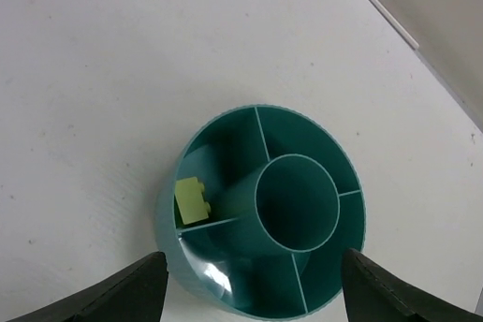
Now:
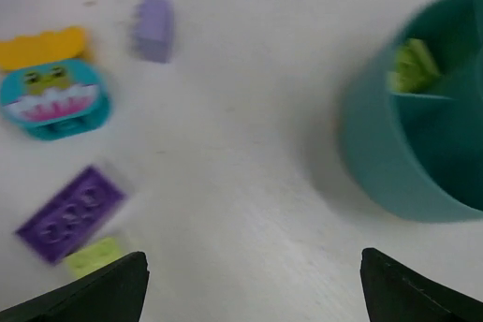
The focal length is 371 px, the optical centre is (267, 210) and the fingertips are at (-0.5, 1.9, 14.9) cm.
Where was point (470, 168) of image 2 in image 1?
[272, 272]
